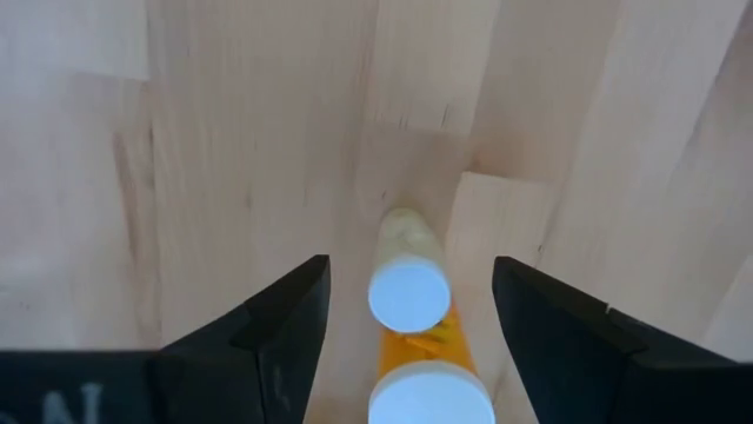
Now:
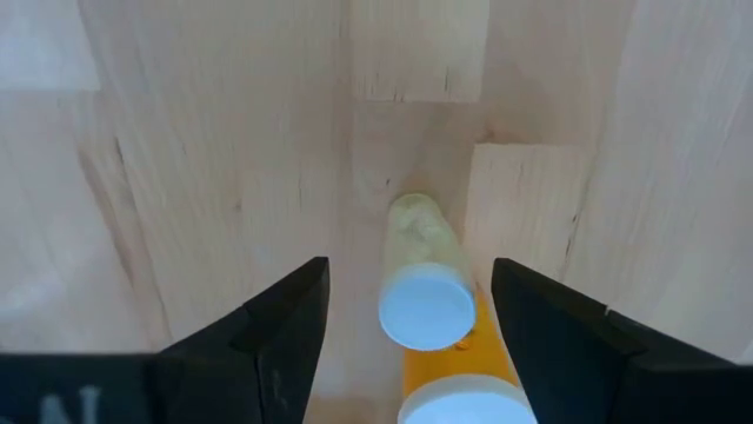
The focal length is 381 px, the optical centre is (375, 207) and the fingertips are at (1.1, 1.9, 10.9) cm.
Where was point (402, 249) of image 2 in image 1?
[392, 251]
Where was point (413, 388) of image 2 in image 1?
[386, 371]
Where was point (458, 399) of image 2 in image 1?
[425, 379]
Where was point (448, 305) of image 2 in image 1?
[429, 294]
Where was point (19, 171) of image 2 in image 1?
[54, 144]
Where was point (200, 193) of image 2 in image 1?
[216, 186]
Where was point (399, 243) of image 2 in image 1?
[389, 246]
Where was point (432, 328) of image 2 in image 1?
[412, 308]
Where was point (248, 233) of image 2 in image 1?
[253, 228]
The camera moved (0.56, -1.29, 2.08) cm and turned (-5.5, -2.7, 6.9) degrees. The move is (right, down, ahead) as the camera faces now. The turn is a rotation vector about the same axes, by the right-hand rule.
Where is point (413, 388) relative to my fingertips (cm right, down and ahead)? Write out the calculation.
Match in image 1: (386, 371)
Lens distortion: small
With the camera's turn undone = (386, 371) rotated by (5.5, 2.7, -6.9) degrees = (420, 326)
Shift in y = 326 - 388 = -62 px
Pixels from centre = 326 - 207 = 119 px
Depth = (focal length * move down - pixels from centre * move ahead) / shift = (381 * (-1.29) - 119 * 2.08) / (-62) = (-491.49 - 247.52) / (-62) = -739.01 / (-62) = 11.9 cm
Right of the camera = (x - centre x) * depth / focal length = (413 - 375) * 11.9 / 381 = 1.2 cm
Down from the camera = (y - centre y) * depth / focal length = (388 - 207) * 11.9 / 381 = 5.7 cm
Offset = (right, down, depth) - fingertips = (1.2, 5.7, 11.9) - (1.1, 1.9, 10.9) = (0.1, 3.8, 1.0) cm
Between the fingers? no
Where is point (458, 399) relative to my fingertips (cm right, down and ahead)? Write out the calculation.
Match in image 1: (425, 379)
Lens distortion: small
With the camera's turn undone = (425, 379) rotated by (5.5, 2.7, -6.9) degrees = (459, 330)
Shift in y = 330 - 399 = -69 px
Pixels from centre = 330 - 207 = 123 px
Depth = (focal length * move down - pixels from centre * move ahead) / shift = (381 * (-1.29) - 123 * 2.08) / (-69) = (-491.49 - 255.84) / (-69) = -747.33 / (-69) = 10.8 cm
Right of the camera = (x - centre x) * depth / focal length = (458 - 375) * 10.8 / 381 = 2.4 cm
Down from the camera = (y - centre y) * depth / focal length = (399 - 207) * 10.8 / 381 = 5.4 cm
Offset = (right, down, depth) - fingertips = (2.4, 5.4, 10.8) - (1.1, 1.9, 10.9) = (1.3, 3.5, -0.1) cm
Between the fingers? no
